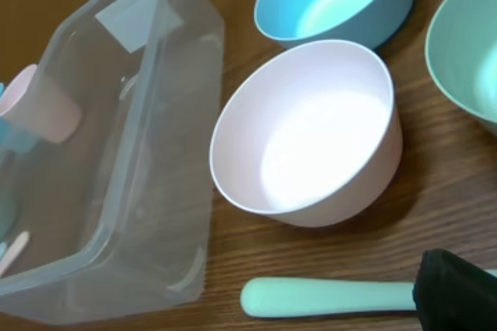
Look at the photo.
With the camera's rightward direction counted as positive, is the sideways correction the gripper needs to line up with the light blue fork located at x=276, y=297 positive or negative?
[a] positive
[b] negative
[a] positive

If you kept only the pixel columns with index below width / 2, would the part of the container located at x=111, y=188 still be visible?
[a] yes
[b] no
[a] yes

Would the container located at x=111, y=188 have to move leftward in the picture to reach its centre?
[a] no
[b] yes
[a] no

